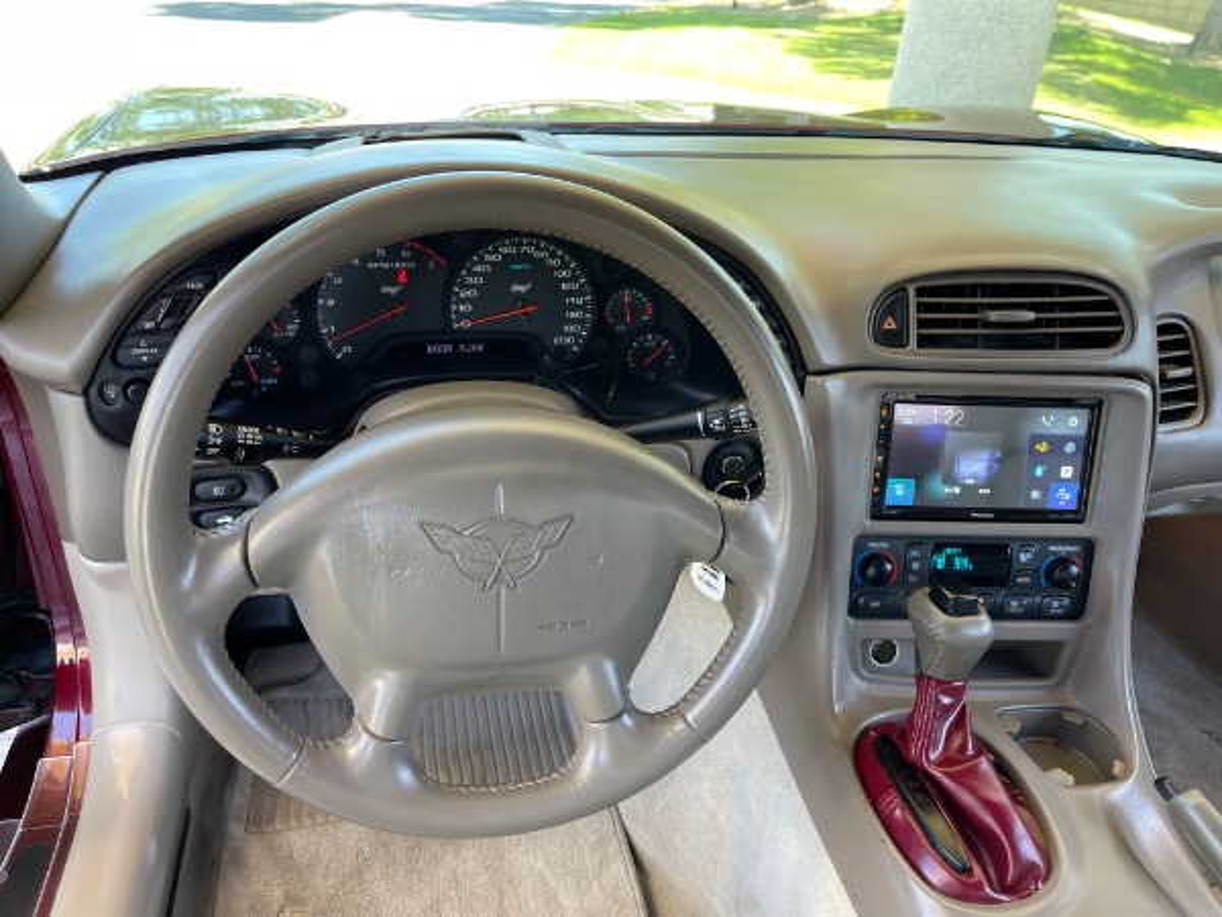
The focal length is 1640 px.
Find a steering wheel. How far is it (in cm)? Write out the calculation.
Pixel: (469, 547)
Edge pixels: (133, 583), (811, 510)
Apparent span = √((811 − 133)² + (583 − 510)²) = 682 px
Physical span ≈ 41.4 cm
Distance from the camera = focal length × physical span ÷ apparent span = 1640 × 41.4 ÷ 682 = 99.6 cm
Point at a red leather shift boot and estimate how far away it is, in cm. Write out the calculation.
Pixel: (958, 797)
Edge pixels: (917, 675), (1015, 899)
Apparent span = √((1015 − 917)² + (899 − 675)²) = 244 px
Physical span ≈ 16.8 cm
Distance from the camera = focal length × physical span ÷ apparent span = 1640 × 16.8 ÷ 244 = 112.9 cm
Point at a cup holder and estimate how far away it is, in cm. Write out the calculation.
Pixel: (1066, 744)
Edge pixels: (998, 714), (1127, 773)
Apparent span = √((1127 − 998)² + (773 − 714)²) = 142 px
Physical span ≈ 10.8 cm
Distance from the camera = focal length × physical span ÷ apparent span = 1640 × 10.8 ÷ 142 = 124.7 cm
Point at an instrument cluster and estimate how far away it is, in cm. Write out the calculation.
Pixel: (432, 335)
Edge pixels: (108, 353), (756, 298)
Apparent span = √((756 − 108)² + (353 − 298)²) = 650 px
Physical span ≈ 45.8 cm
Distance from the camera = focal length × physical span ÷ apparent span = 1640 × 45.8 ÷ 650 = 115.6 cm
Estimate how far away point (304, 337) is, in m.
1.135
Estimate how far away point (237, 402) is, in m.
1.151
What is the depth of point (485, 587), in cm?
99.4
